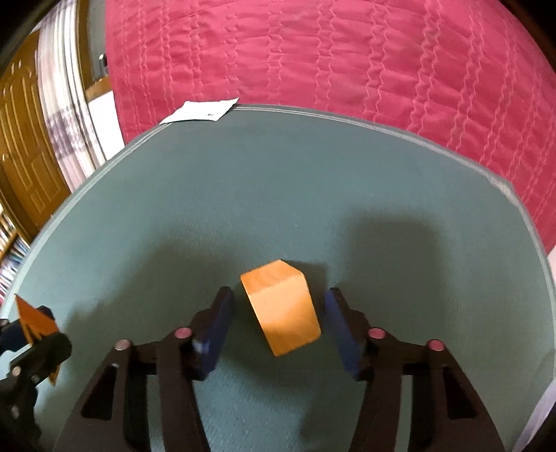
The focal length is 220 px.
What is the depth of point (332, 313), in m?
0.104
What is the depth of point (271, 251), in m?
0.154
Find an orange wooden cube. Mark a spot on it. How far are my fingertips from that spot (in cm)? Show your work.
Where the fingertips would meet: at (280, 295), depth ≈ 12.9 cm
Orange wooden cube: at (277, 289), depth ≈ 10.3 cm
Forward = object depth - fingertip depth = 10.3 - 12.9 = -2.6 cm
Right of the fingertips ≈ -0.2 cm
Down from the fingertips ≈ -1.0 cm
Straight-line distance = sqrt(forward^2 + right^2 + down^2) = sqrt((-2.6)^2 + (-0.2)^2 + (-1.0)^2) = 2.8 cm
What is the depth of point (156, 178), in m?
0.221
